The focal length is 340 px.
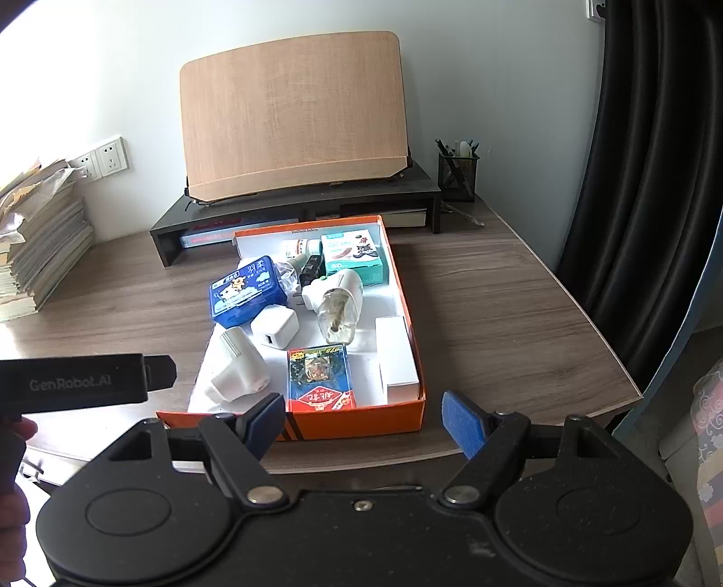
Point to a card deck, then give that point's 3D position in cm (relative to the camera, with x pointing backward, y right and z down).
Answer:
(320, 377), at (-30.5, -4.0, 5.6)

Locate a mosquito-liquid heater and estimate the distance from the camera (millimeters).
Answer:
(336, 300), 348 millimeters

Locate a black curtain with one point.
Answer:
(655, 180)

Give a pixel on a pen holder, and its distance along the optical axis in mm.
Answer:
[458,174], 608 mm

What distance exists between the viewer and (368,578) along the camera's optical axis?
3.8 cm

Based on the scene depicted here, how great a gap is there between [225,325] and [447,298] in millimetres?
273

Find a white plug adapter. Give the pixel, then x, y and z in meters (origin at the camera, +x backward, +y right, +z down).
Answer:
(237, 365), at (-0.284, -0.113, 0.044)

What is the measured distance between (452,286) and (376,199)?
182 mm

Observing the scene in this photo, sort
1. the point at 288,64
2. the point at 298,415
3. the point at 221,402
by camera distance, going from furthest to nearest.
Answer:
the point at 288,64
the point at 221,402
the point at 298,415

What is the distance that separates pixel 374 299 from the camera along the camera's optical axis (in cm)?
41.1

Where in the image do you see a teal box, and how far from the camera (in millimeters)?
(357, 257), 430 millimeters

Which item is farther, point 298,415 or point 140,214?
point 140,214

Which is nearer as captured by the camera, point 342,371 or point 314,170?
point 342,371

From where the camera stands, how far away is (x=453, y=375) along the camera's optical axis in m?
0.323

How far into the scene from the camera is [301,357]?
323mm

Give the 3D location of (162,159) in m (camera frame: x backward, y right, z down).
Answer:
(-0.587, -0.444, -0.346)

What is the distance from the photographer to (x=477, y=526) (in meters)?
0.047

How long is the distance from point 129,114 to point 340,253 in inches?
23.84

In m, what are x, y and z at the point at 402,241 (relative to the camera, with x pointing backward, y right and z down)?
(-0.527, 0.063, -0.119)

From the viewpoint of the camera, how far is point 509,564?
0.038 metres

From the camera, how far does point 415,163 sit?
23.73 inches

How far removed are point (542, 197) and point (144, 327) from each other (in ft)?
2.934

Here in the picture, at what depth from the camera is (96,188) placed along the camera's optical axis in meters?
0.588
